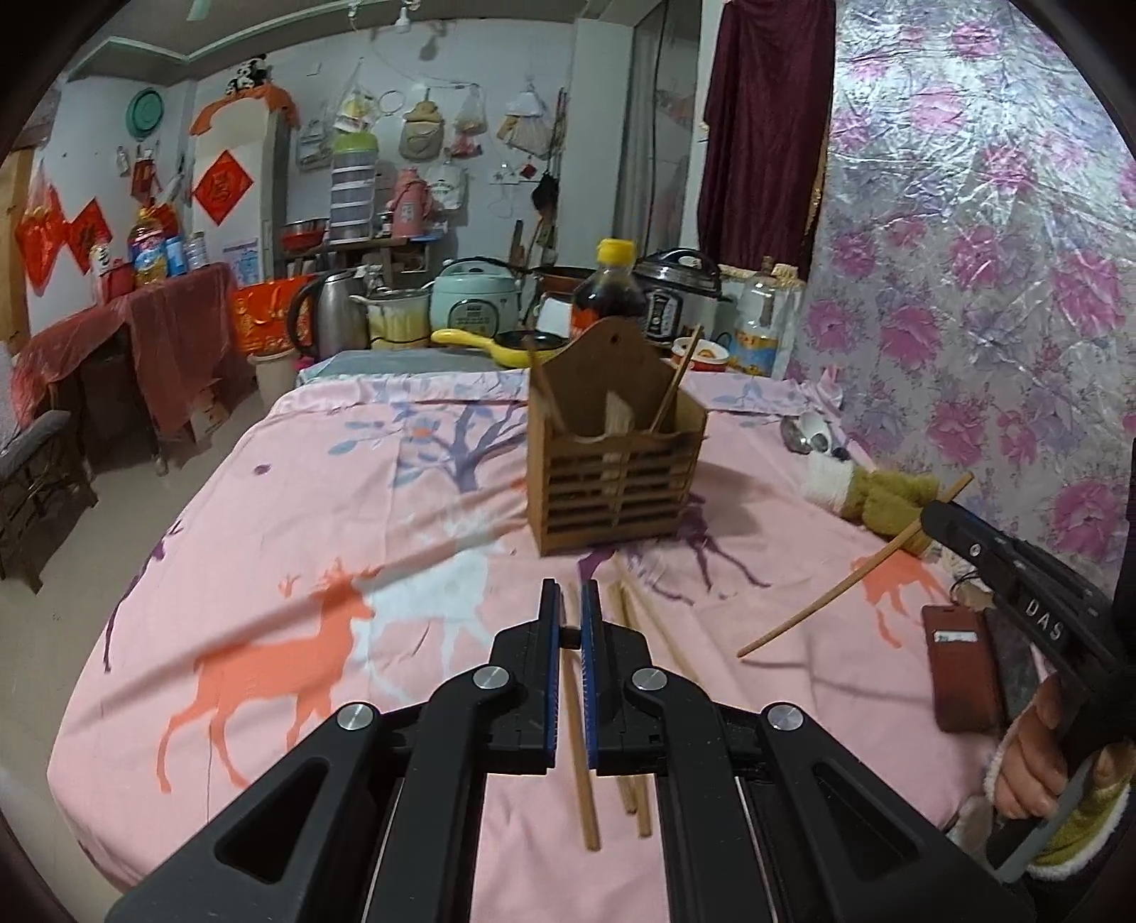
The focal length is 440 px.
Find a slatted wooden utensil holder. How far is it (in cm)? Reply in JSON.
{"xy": [597, 488], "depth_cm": 37.2}
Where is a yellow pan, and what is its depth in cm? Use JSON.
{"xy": [506, 351], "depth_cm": 80.0}
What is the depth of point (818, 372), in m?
0.79
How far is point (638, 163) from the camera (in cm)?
191.1
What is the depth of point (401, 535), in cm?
38.4
